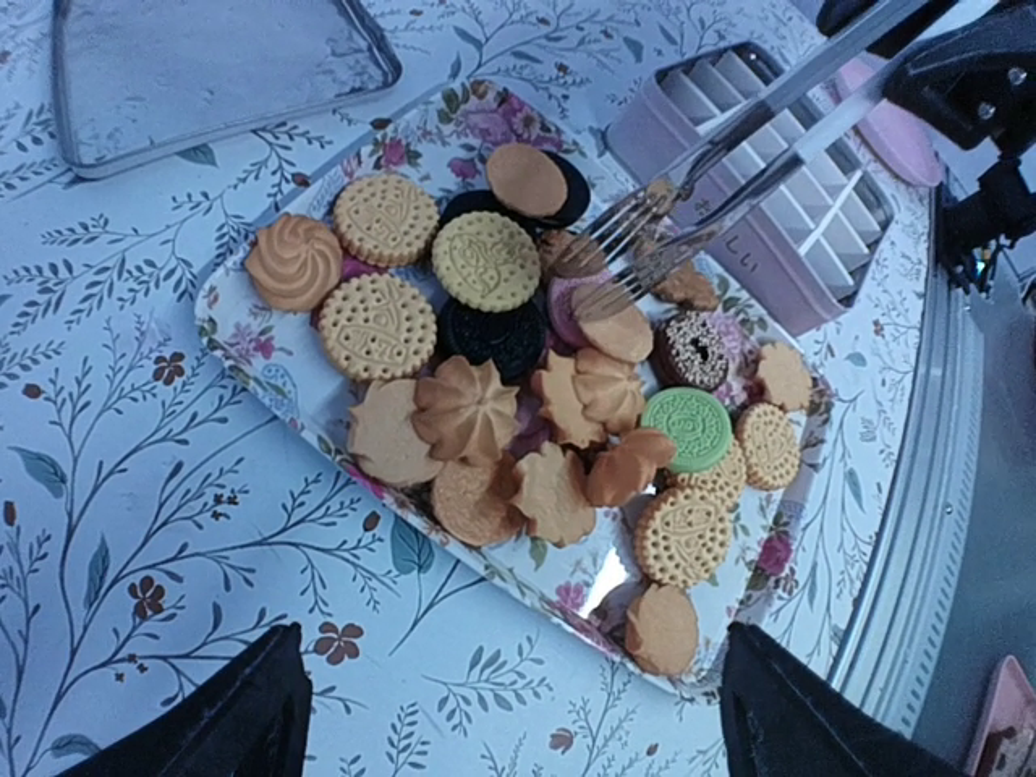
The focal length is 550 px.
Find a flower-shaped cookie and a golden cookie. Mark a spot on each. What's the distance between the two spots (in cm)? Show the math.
Flower-shaped cookie: at (465, 408), depth ≈ 20.1 cm
Golden cookie: at (376, 322), depth ≈ 21.5 cm
Offset across the image ≈ 5.0 cm
Depth offset = 21.5 - 20.1 = 1.4 cm
Total distance = sqrt(offset across the image^2 + depth offset^2) = sqrt(5.0^2 + 1.4^2) = 5.2 cm
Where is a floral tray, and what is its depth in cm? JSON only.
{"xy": [585, 583], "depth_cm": 22.5}
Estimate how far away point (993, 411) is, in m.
0.45
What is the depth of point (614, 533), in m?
0.24
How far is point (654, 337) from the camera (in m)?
0.27
